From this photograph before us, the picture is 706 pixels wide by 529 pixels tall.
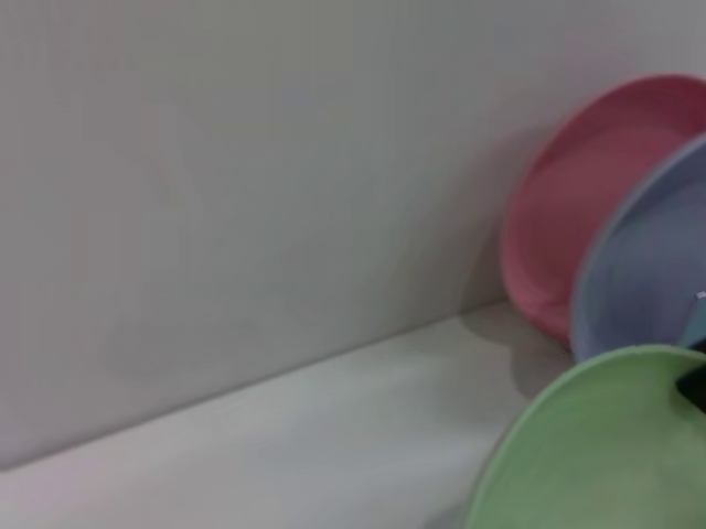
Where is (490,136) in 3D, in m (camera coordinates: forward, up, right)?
(0.464, 0.091, 0.100)

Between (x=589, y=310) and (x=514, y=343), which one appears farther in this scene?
(x=514, y=343)

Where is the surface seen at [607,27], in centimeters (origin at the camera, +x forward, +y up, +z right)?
(46.0, 16.3, 17.7)

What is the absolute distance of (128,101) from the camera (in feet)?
1.129

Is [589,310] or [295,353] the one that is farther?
[295,353]

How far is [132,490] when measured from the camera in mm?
443

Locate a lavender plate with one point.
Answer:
(651, 254)

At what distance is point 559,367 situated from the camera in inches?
19.79

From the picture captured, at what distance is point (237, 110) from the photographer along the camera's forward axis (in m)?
0.373

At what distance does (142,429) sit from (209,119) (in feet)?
0.779

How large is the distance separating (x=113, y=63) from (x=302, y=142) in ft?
0.383

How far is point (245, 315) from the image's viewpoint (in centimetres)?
46.2

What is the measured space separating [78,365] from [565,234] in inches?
13.71

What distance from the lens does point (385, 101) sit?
41.2 cm

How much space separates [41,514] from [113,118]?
26.2 centimetres

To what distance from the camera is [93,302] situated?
0.403m

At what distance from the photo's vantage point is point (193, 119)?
364mm

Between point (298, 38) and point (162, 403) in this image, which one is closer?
point (298, 38)
